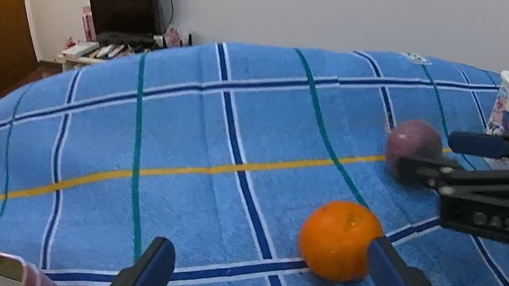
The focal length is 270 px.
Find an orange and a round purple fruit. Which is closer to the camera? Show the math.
Orange: at (339, 241), depth ≈ 12.8 cm
Round purple fruit: at (413, 141), depth ≈ 18.2 cm
Comparison: 12.8 < 18.2
Closer to the camera: orange
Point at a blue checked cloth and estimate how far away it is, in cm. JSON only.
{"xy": [197, 139], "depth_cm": 20.6}
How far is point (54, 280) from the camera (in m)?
0.121
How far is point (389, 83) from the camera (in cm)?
24.6
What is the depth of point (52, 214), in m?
0.157
